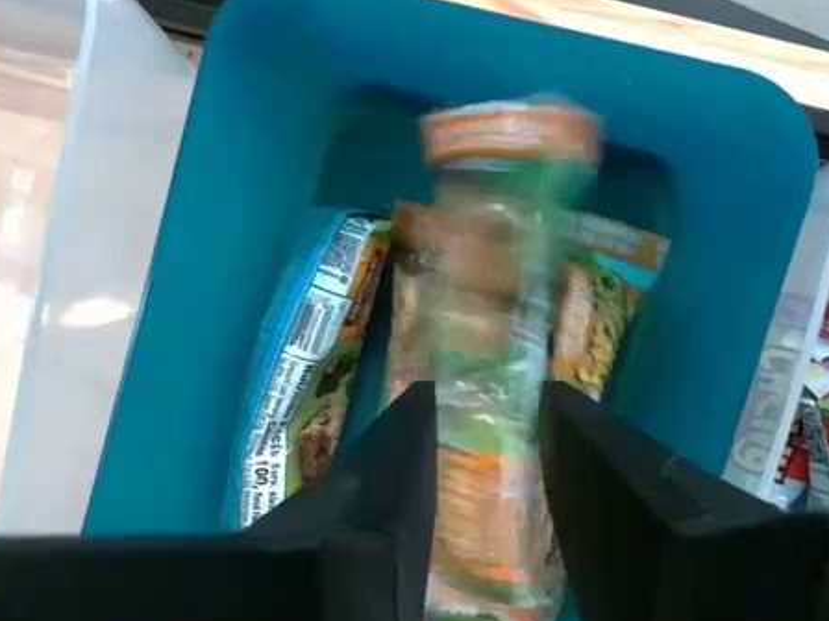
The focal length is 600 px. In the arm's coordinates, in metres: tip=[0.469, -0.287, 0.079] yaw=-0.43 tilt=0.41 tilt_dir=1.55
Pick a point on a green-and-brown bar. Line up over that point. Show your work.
Green-and-brown bar: at (489, 318)
Going straight down, the gripper lands at: (498, 379)
Gap right in the picture ~ -0.002 m
Gap up in the picture ~ 0.014 m
Picture right, in the arm's axes = (cos(yaw), sin(yaw)) = (cos(-0.43), sin(-0.43)) = (0.909, -0.417)
Picture up, in the arm's axes = (-sin(yaw), cos(yaw)) = (0.417, 0.909)
Move = gap right * picture right + gap up * picture up = -0.002 * (0.909, -0.417) + 0.014 * (0.417, 0.909) = (0.004, 0.014) m
New position = tip + move = (0.469, -0.287) + (0.004, 0.014) = (0.473, -0.273) m
Length of the move = sqrt(0.004**2 + 0.014**2) = 0.015 m
Lined up to begin with (within 0.02 m)? 0.015 < 0.02, so yes
